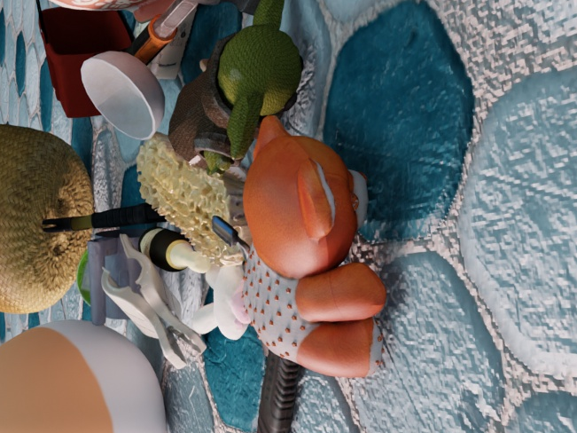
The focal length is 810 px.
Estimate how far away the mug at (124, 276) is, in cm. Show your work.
Edge pixels: (112, 231), (120, 319)
Real size across the view ~ 11.0 cm
Size in the image = sqrt((120 - 112)**2 + (319 - 231)**2) = 88 px
Distance from the camera = focal length * real size / size in the image = 810 * 11.0 / 88 = 101.2 cm
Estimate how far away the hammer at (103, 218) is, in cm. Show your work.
Edge pixels: (41, 227), (157, 211)
Real size across the view ~ 15.7 cm
Size in the image = sqrt((157 - 41)**2 + (227 - 211)**2) = 117 px
Distance from the camera = focal length * real size / size in the image = 810 * 15.7 / 117 = 108.7 cm
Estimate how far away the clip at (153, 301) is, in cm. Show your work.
Edge pixels: (102, 273), (186, 362)
Real size across the view ~ 13.8 cm
Size in the image = sqrt((186 - 102)**2 + (362 - 273)**2) = 122 px
Distance from the camera = focal length * real size / size in the image = 810 * 13.8 / 122 = 91.6 cm
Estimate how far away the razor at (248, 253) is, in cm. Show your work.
Edge pixels: (215, 215), (243, 323)
Real size across the view ~ 9.6 cm
Size in the image = sqrt((243 - 215)**2 + (323 - 215)**2) = 112 px
Distance from the camera = focal length * real size / size in the image = 810 * 9.6 / 112 = 69.4 cm
